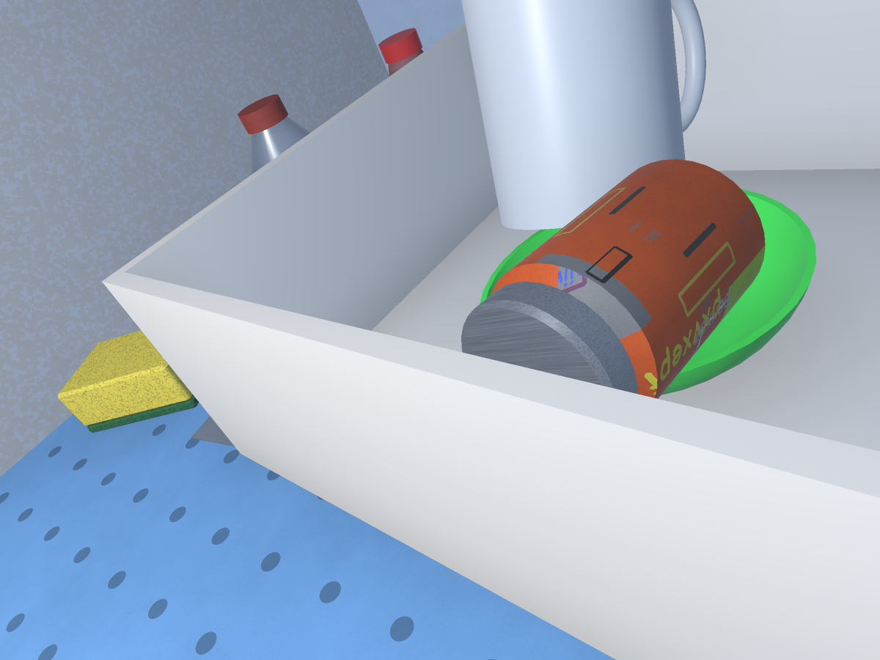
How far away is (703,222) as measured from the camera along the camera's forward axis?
0.220 metres

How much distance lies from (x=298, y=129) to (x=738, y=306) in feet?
0.981

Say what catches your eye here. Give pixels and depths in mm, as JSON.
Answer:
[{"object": "jar", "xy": [627, 281], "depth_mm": 195}]

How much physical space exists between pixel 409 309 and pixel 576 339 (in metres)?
0.240

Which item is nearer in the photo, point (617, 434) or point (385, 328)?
point (617, 434)

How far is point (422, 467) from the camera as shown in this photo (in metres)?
0.203

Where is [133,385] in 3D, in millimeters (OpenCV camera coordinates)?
(-193, 35, 418)

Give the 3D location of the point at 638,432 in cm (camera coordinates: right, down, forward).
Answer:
(3.6, 1.9, 12.1)

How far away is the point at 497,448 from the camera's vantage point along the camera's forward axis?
16.2cm

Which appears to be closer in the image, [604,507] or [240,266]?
[604,507]

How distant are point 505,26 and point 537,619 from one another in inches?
9.11

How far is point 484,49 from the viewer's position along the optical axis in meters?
0.292

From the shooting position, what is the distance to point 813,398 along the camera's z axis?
25.3 centimetres

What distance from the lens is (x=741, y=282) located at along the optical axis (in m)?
0.232

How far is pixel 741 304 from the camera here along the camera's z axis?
0.299 m

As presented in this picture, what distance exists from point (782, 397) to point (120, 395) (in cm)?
37.6

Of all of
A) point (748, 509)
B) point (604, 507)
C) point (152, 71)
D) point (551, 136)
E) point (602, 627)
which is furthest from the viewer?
point (152, 71)

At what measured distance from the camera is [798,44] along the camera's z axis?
0.333 metres
